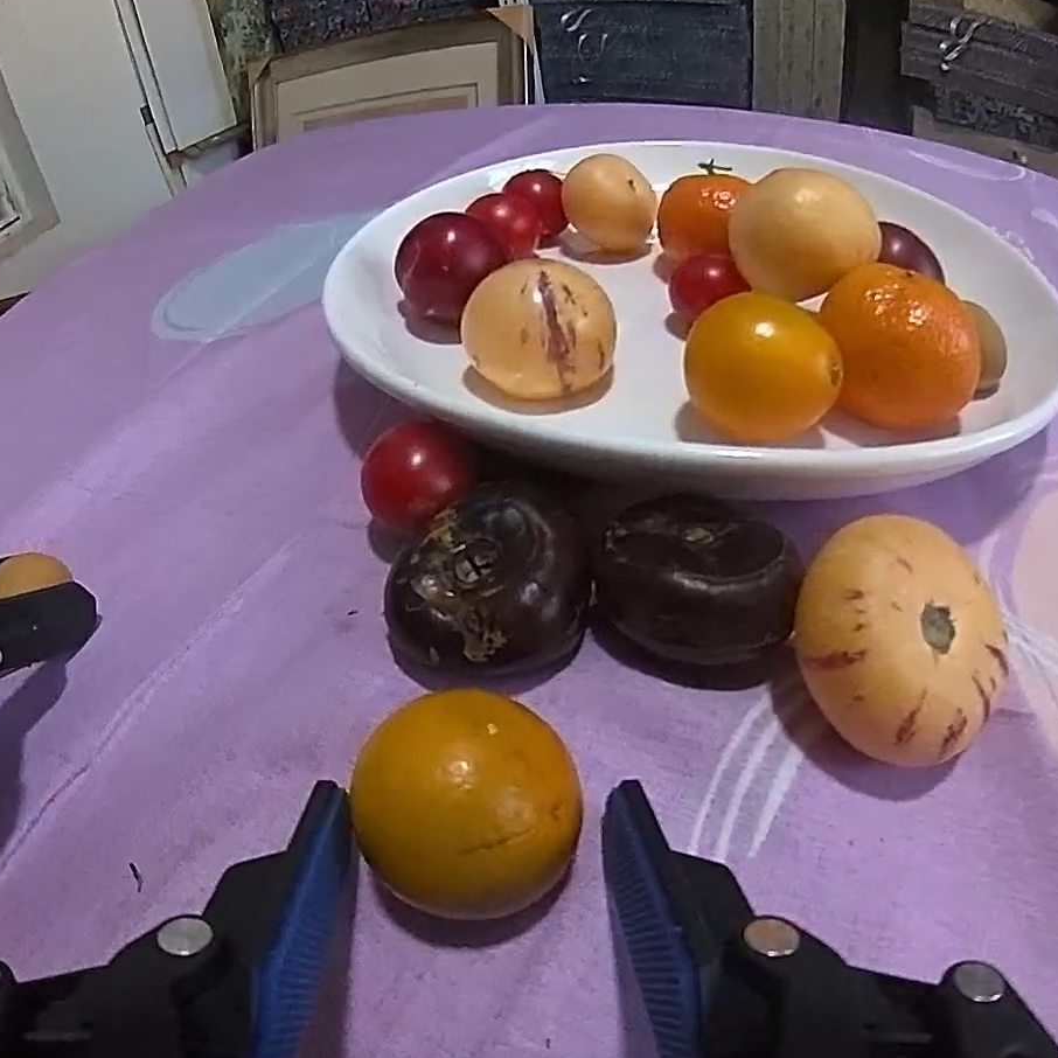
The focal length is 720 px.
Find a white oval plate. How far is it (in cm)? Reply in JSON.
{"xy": [1036, 403], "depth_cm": 13.5}
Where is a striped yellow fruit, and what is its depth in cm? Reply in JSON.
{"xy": [899, 638], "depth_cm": 10.8}
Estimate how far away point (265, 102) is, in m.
1.210
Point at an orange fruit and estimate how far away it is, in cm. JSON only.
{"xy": [466, 802], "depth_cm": 10.4}
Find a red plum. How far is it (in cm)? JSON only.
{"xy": [419, 473], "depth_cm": 16.6}
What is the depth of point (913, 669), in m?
0.106
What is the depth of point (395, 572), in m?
0.155
